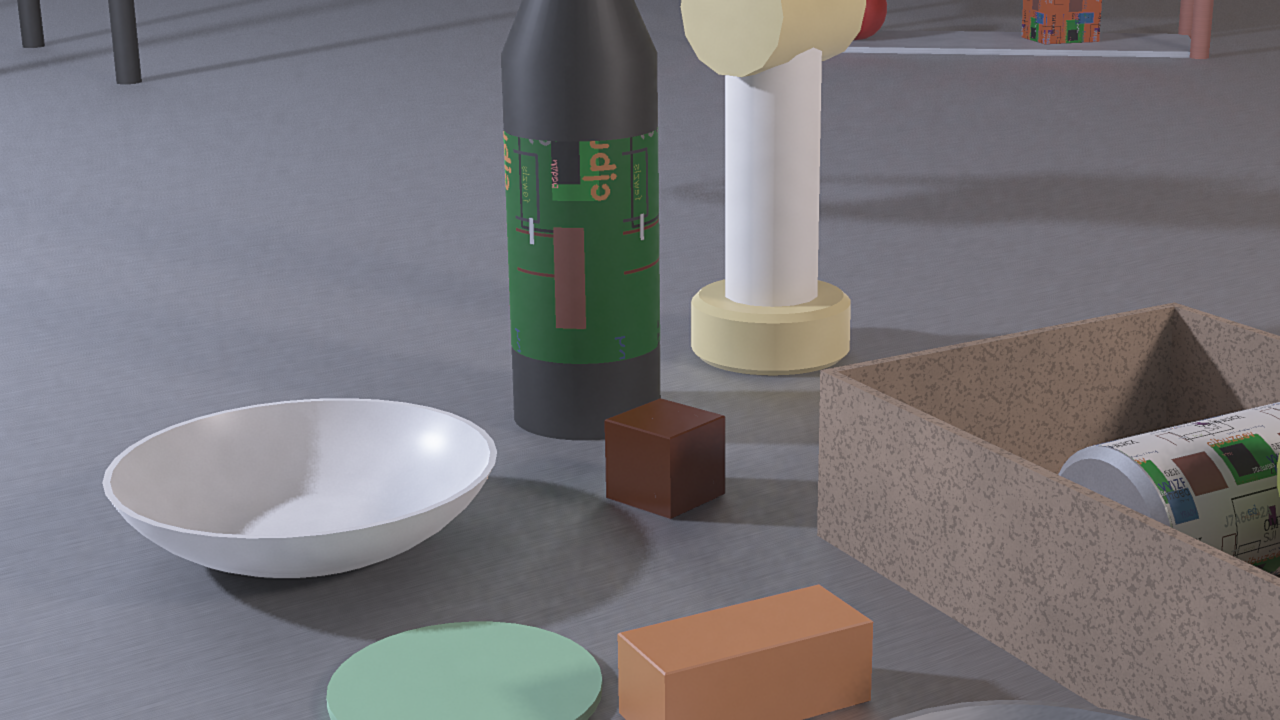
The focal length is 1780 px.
* **camera-to-bowl near [301, 484] distance (inches):** 32.1
* **the bowl near [301, 484] to the block near [749, 661] straight line (inches):** 11.5
* **deeper object, the block near [749, 661] vs the spot at pixel [1273, 36]:** spot at pixel [1273, 36]
* **lens-to-spot at pixel [593, 683] distance (inches):** 25.0
* **farther object (the spot at pixel [390, 159] | the spot at pixel [1157, 536]):** spot at pixel [390, 159]
* **3D distance between the spot at pixel [1241, 283] and the spot at pixel [593, 683] (inches):** 26.4
* **further back: the spot at pixel [939, 515] or the spot at pixel [1241, 283]:** spot at pixel [1241, 283]
* **est. distance the spot at pixel [1157, 536] to the spot at pixel [99, 244] (inches):** 35.8
